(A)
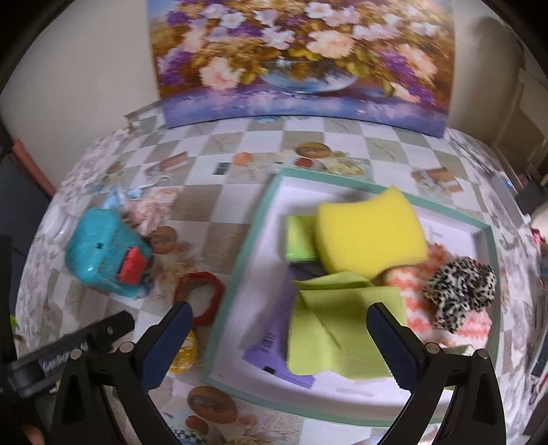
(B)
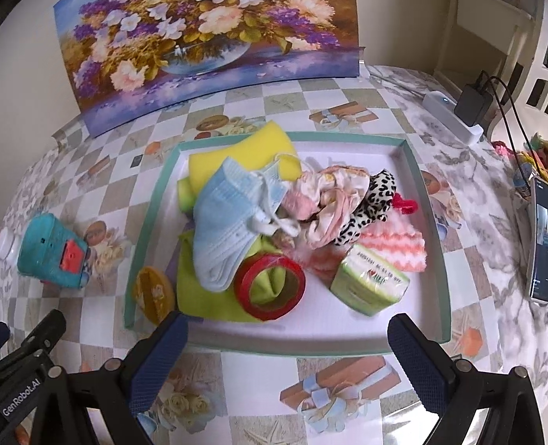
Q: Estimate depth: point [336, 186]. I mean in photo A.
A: Approx. 23.1 centimetres
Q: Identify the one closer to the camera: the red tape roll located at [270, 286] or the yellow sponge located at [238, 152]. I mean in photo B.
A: The red tape roll
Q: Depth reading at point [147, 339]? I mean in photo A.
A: Approx. 6.9 centimetres
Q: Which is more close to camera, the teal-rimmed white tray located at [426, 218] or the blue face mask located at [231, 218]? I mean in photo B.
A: The blue face mask
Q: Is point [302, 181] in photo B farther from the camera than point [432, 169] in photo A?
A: No
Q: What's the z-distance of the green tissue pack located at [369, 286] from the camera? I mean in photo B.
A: Approx. 14.0 centimetres
